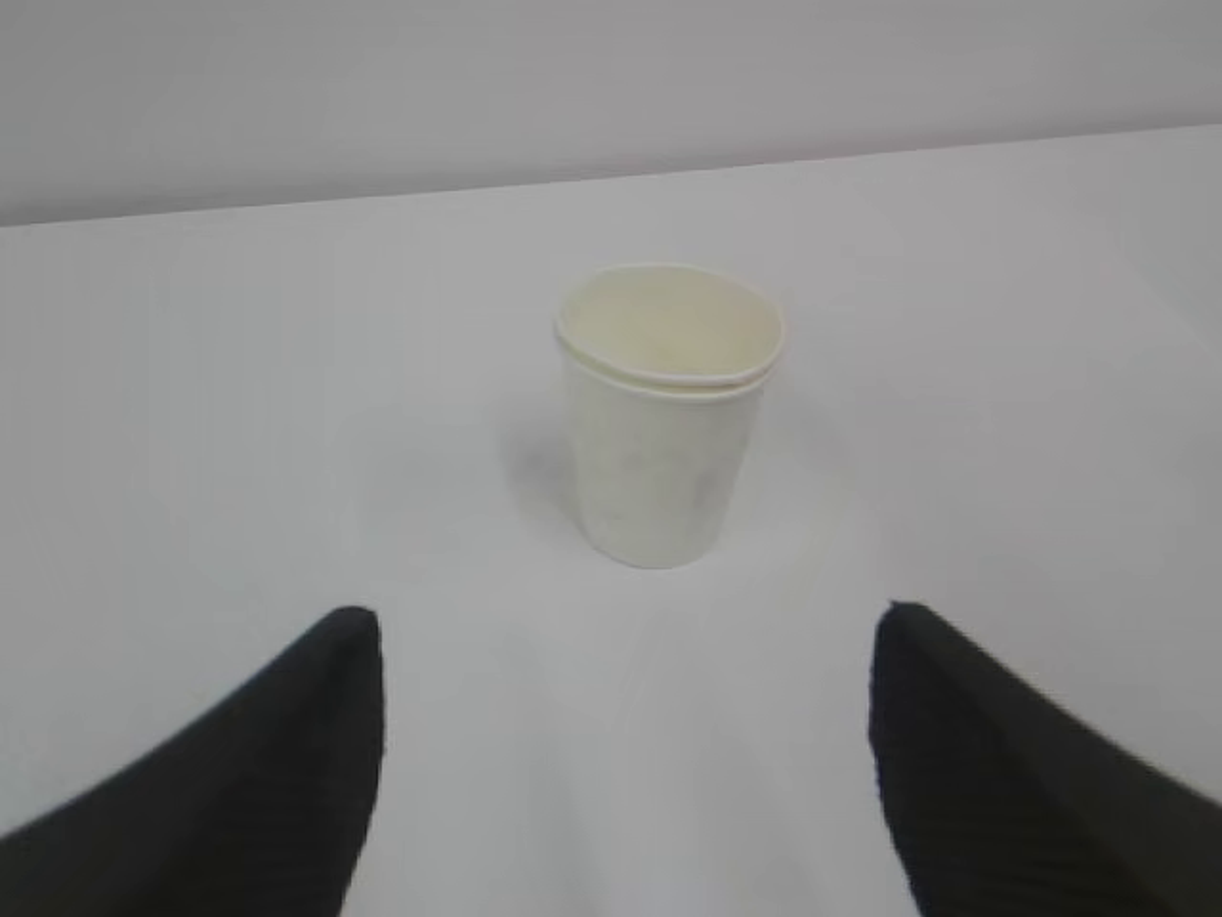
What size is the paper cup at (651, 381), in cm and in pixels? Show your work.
Actual size ≈ 10.4 cm
Edge pixels: (596, 547), (690, 268)
Apparent size = √((690 - 596)² + (547 - 268)²) = 294 px
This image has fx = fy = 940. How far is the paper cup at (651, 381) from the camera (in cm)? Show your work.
Depth = focal length × actual size / apparent size = 940 × 10.4 / 294 = 33.3 cm
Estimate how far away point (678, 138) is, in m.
0.609
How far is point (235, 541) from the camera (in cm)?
33.5
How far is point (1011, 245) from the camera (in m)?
0.531
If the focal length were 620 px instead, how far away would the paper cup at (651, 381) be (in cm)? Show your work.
Depth = focal length × actual size / apparent size = 620 × 10.4 / 294 = 21.9 cm
